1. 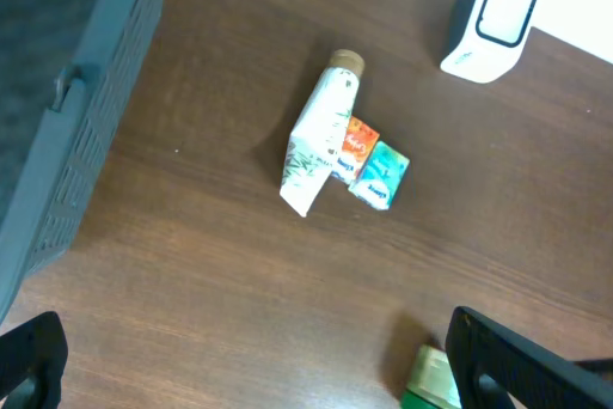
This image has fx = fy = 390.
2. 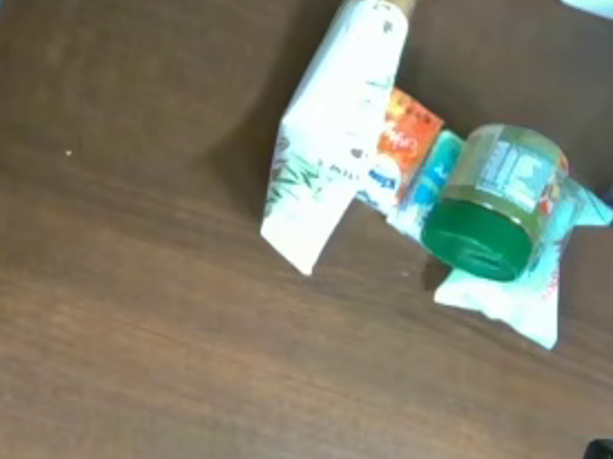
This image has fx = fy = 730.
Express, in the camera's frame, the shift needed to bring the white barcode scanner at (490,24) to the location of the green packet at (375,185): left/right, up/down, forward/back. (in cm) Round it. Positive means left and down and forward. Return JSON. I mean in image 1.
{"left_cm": 16, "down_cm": 22, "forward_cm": -2}
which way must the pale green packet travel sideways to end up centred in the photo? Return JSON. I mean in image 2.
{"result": "left"}
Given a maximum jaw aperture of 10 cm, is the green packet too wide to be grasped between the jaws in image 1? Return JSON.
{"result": false}
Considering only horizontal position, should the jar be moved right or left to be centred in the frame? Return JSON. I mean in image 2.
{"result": "left"}
